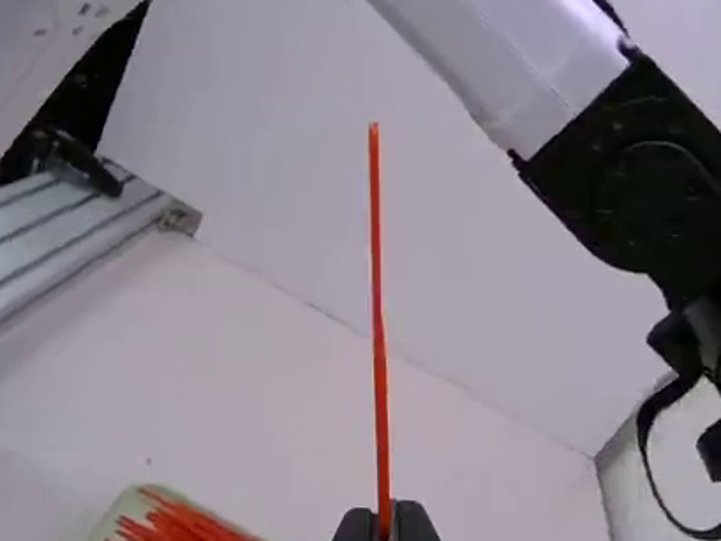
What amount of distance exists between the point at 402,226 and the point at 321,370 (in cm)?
20.2

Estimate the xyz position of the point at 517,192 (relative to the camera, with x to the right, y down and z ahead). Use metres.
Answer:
(0.185, -0.091, 0.813)

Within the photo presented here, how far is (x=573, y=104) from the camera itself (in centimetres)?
23.7

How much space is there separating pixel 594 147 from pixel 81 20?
23.9cm

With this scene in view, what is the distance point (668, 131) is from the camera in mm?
227

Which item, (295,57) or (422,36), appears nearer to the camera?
(422,36)

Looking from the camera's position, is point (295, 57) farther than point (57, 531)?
Yes

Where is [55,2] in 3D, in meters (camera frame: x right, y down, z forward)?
(-0.131, -0.115, 0.303)

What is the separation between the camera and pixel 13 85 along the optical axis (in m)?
0.334

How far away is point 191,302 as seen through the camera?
0.778 metres

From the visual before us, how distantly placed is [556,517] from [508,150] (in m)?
0.635

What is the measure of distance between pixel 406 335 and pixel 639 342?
0.962 ft

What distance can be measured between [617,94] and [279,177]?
0.649 m

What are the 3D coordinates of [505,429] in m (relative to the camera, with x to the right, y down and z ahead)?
(0.186, 0.204, 0.880)

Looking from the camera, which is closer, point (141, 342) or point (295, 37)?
point (141, 342)

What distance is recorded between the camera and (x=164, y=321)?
2.377ft

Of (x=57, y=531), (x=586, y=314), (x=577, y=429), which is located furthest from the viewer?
(x=577, y=429)

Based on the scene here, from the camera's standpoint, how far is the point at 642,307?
838 mm

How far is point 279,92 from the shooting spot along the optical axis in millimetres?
816

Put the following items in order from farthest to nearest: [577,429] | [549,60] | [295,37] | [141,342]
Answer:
[577,429], [295,37], [141,342], [549,60]

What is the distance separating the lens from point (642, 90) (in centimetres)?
23.0

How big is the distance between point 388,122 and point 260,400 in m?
0.350

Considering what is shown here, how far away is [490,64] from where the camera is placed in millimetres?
248
